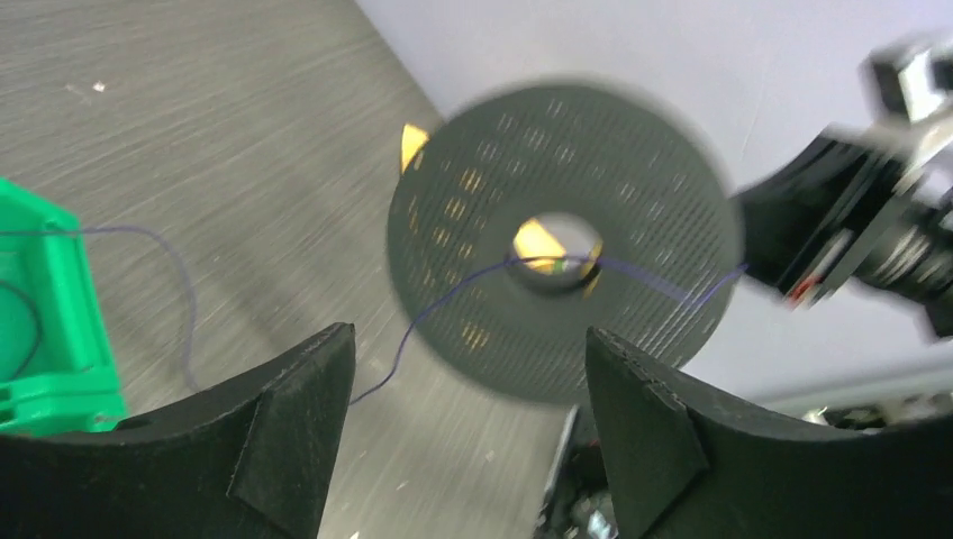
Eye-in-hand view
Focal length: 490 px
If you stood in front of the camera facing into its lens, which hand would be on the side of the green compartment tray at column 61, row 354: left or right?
Right
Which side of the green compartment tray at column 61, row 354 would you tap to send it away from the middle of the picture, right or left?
Right
